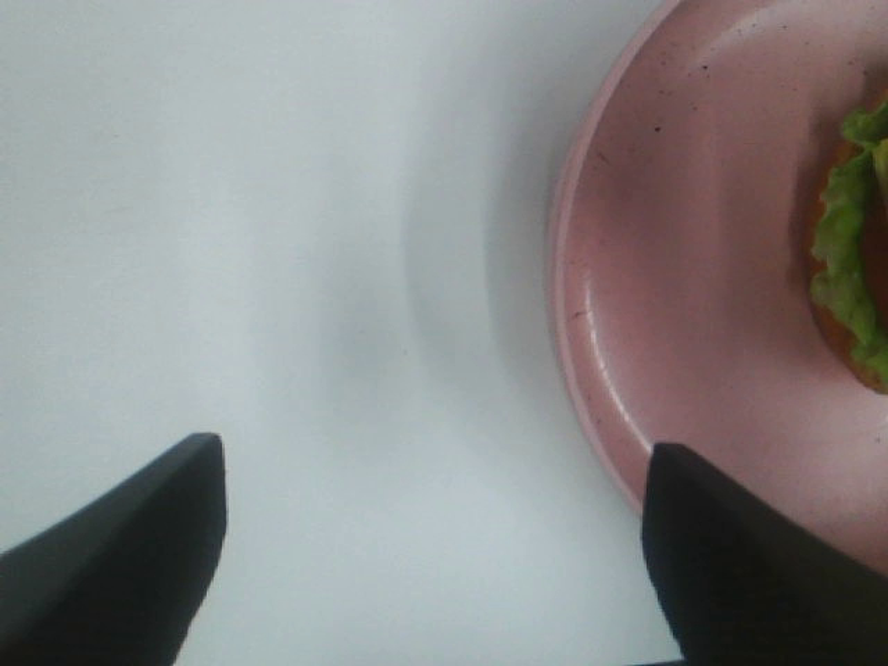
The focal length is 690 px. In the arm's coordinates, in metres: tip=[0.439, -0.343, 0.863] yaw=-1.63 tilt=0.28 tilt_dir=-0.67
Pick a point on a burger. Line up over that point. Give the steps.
Burger: pixel (847, 242)
Spot straight below the gripper: (398, 386)
Gap right in the image ~ 0.131 m
Gap up in the image ~ 0.046 m
Image right, in the arm's axes = (cos(yaw), sin(yaw)) = (cos(-1.63), sin(-1.63)) = (-0.059, -0.998)
Image up, in the arm's axes = (-sin(yaw), cos(yaw)) = (0.998, -0.059)
Move = gap right * image right + gap up * image up = 0.131 * (-0.059, -0.998) + 0.046 * (0.998, -0.059) = (0.038, -0.133) m
Target = tip + move = (0.439, -0.343) + (0.038, -0.133) = (0.477, -0.476) m
Length of the move = sqrt(0.038**2 + (-0.133)**2) = 0.138 m
Lined up already (within 0.02 m)? 0.138 >= 0.02, so no
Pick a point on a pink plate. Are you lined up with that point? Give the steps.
Pink plate: pixel (691, 346)
Spot straight below the gripper: (398, 386)
Gap right in the image ~ 0.093 m
Gap up in the image ~ 0.012 m
Image right, in the arm's axes = (cos(yaw), sin(yaw)) = (cos(-1.63), sin(-1.63)) = (-0.059, -0.998)
Image up, in the arm's axes = (-sin(yaw), cos(yaw)) = (0.998, -0.059)
Move = gap right * image right + gap up * image up = 0.093 * (-0.059, -0.998) + 0.012 * (0.998, -0.059) = (0.006, -0.094) m
Target = tip + move = (0.439, -0.343) + (0.006, -0.094) = (0.445, -0.437) m
Length of the move = sqrt(0.006**2 + (-0.094)**2) = 0.094 m
Lined up (within 0.02 m)? 0.094 >= 0.02, so no
